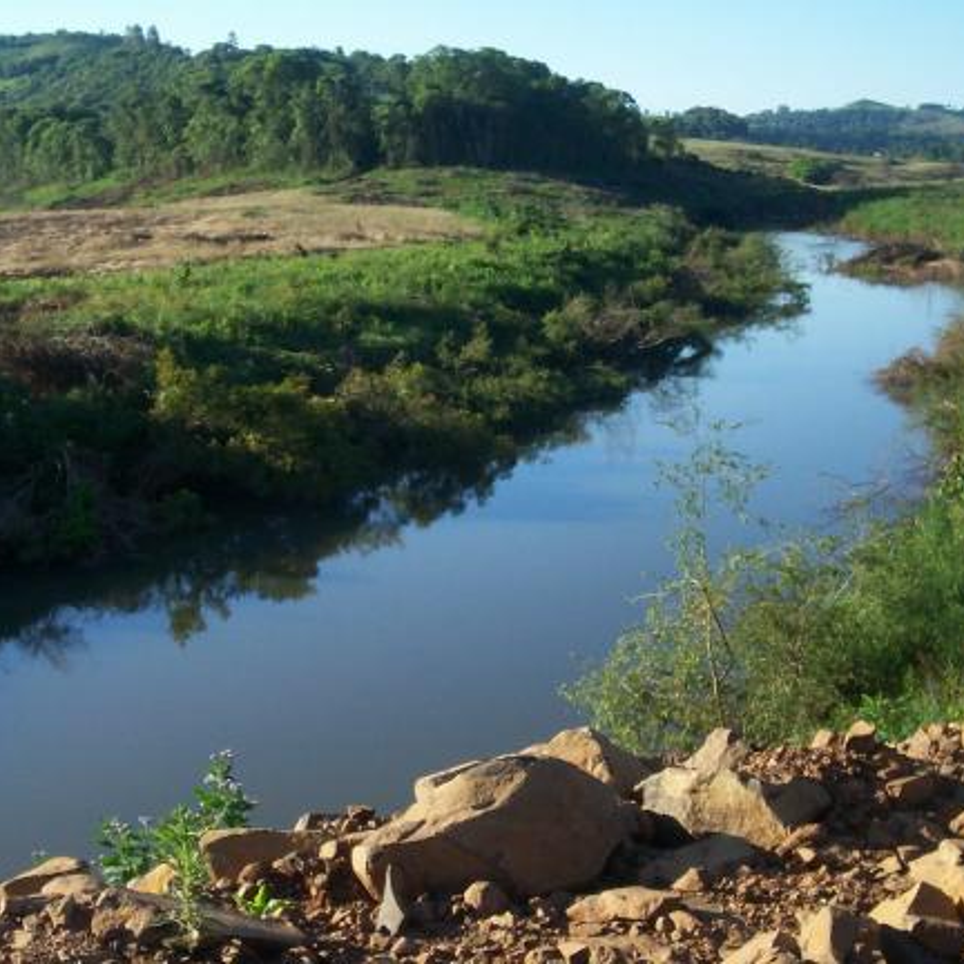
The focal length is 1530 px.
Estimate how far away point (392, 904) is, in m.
5.527
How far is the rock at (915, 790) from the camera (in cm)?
637.9
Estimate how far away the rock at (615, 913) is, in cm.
537.9
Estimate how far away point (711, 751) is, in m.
6.926
